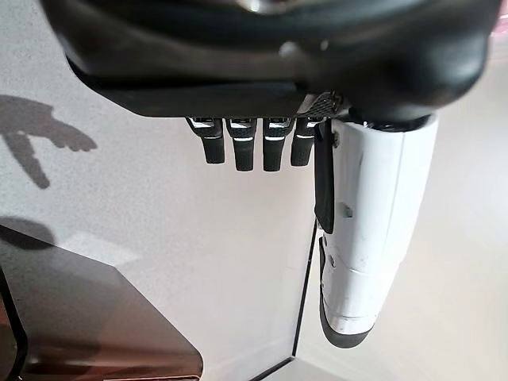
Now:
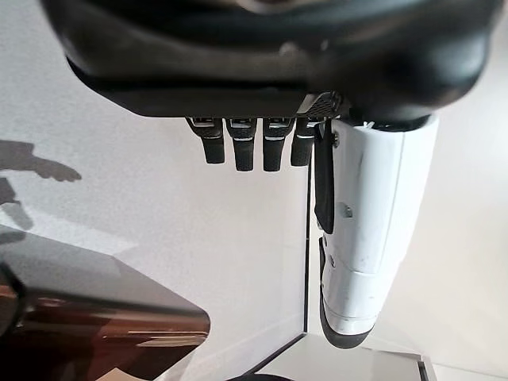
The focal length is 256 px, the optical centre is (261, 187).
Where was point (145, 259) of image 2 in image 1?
[147, 271]
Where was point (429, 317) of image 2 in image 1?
[423, 365]
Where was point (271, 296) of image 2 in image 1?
[264, 317]
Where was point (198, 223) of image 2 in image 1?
[204, 239]
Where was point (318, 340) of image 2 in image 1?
[304, 365]
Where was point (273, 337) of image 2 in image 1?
[260, 359]
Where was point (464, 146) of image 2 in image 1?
[484, 196]
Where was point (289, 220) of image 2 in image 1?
[293, 241]
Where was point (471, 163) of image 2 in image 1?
[488, 214]
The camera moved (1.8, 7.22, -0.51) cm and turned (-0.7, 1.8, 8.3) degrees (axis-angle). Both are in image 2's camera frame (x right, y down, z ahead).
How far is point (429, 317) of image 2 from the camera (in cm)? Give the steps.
Same point in image 1: (423, 365)
Lens distortion: small
With the camera's turn undone = (423, 365) rotated by (0.7, -1.8, -8.3) degrees = (434, 333)
Disparity in y = 333 - 317 = 16 px
Pixels from centre = 333 - 187 = 146 px
Depth = (focal length * move down - pixels from centre * move ahead) / disparity = (256 * 7.22 - 146 * (-0.51)) / 16 = (1848.32 - (-74.46)) / 16 = 1922.78 / 16 = 120.2 cm
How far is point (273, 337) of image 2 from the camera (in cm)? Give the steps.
Same point in image 1: (260, 359)
Lens distortion: small
With the camera's turn undone = (260, 359) rotated by (0.7, -1.8, -8.3) degrees = (276, 353)
Disparity in y = 353 - 337 = 16 px
Pixels from centre = 353 - 187 = 166 px
Depth = (focal length * move down - pixels from centre * move ahead) / disparity = (256 * 7.22 - 166 * (-0.51)) / 16 = (1848.32 - (-84.66)) / 16 = 1932.98 / 16 = 120.8 cm
